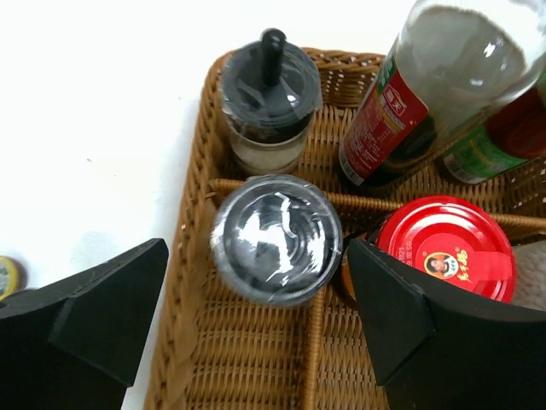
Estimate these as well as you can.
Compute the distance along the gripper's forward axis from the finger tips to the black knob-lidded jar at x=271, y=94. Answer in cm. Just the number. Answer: 10.0
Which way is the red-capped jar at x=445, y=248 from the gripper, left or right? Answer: right
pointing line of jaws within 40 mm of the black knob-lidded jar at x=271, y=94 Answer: Yes
